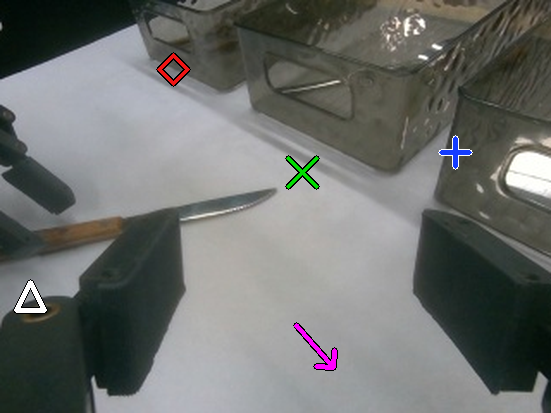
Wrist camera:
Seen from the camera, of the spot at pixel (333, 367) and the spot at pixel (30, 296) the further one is the spot at pixel (30, 296).
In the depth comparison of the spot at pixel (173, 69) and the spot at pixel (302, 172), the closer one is the spot at pixel (302, 172).
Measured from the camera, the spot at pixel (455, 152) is 21.0 cm away.
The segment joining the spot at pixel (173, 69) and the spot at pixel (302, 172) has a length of 22.8 cm.
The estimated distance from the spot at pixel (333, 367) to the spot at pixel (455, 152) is 13.3 cm.
